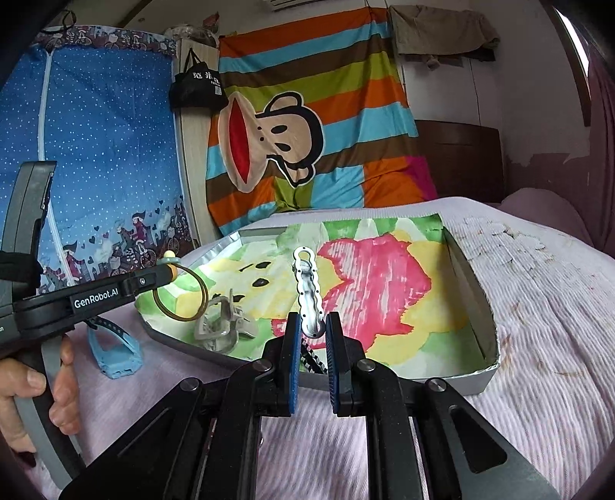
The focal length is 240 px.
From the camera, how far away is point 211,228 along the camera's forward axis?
4.471 ft

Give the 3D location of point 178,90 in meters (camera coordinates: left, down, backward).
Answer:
(0.662, -0.860, -0.832)

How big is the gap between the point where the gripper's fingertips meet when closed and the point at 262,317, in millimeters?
121

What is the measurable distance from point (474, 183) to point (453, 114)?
47.4 centimetres

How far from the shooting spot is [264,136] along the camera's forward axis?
4.056ft

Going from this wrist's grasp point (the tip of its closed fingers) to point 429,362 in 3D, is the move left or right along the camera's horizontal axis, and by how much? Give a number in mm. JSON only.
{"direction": "right", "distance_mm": 91}

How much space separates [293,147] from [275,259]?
1.162 m

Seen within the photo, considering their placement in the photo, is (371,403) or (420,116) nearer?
(371,403)

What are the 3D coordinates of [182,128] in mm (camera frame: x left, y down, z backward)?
(703, -728, -1026)

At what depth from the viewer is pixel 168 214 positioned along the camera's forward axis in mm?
967

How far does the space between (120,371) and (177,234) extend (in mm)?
1049

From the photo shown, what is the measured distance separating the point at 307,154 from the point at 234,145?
436 mm

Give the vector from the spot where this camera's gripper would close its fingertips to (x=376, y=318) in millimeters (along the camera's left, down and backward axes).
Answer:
(-61, 18, -79)

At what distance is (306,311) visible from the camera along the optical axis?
0.130 metres

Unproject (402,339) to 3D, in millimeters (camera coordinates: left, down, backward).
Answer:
(-79, 67, -180)

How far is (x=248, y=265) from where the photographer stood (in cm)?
34.3

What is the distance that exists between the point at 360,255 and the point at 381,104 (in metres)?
1.261

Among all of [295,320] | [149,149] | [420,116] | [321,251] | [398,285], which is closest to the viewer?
[295,320]

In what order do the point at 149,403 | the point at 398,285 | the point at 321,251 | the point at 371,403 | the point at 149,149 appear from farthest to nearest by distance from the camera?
1. the point at 149,149
2. the point at 321,251
3. the point at 398,285
4. the point at 149,403
5. the point at 371,403

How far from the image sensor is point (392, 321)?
0.200 m

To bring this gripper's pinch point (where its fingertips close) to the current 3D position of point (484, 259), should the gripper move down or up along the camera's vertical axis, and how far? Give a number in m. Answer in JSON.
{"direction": "up", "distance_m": 0.036}

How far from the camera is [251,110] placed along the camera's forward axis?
122.8 centimetres

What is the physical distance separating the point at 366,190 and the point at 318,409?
1.099 m

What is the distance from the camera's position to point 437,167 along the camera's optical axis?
4.027ft

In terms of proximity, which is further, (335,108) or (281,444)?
(335,108)

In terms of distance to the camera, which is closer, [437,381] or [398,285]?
[437,381]

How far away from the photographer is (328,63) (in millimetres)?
1137
